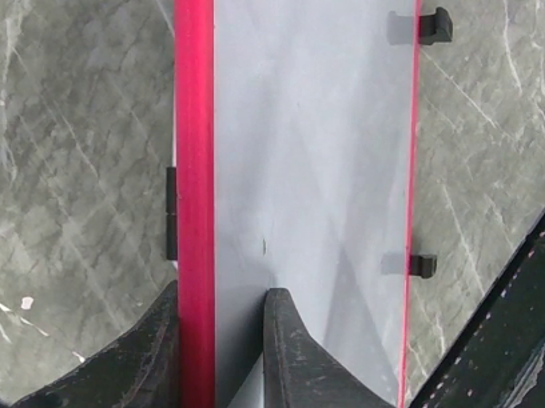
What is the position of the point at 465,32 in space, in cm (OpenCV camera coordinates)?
(13.0, -11.6, 39.9)

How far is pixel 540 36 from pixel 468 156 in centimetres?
10.6

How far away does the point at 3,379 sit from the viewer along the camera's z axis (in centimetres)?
29.9

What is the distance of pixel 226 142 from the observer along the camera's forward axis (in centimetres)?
11.7

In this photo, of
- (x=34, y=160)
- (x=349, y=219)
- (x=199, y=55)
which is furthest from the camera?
(x=34, y=160)

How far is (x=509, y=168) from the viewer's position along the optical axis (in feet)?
1.395

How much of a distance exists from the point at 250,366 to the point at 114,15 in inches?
9.36

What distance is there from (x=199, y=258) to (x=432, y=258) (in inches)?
11.89

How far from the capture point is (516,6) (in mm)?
415

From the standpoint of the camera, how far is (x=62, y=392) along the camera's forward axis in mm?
77

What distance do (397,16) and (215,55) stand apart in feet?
0.683

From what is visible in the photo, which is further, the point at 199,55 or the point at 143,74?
the point at 143,74

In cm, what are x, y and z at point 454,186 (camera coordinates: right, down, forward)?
(12.7, -1.2, 40.7)

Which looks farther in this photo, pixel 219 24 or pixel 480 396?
pixel 480 396

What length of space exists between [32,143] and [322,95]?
0.595 ft

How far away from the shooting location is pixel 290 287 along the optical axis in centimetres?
15.7

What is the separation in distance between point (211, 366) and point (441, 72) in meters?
0.331

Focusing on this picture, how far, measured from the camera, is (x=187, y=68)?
0.107 meters

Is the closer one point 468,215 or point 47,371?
point 47,371

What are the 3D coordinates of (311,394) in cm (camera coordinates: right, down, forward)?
(0.5, 2.6, 7.9)

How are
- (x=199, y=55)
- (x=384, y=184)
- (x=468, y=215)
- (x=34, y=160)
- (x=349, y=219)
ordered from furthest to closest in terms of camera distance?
(x=468, y=215) → (x=34, y=160) → (x=384, y=184) → (x=349, y=219) → (x=199, y=55)

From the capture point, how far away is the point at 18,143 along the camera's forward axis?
0.293m

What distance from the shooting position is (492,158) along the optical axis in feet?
1.372
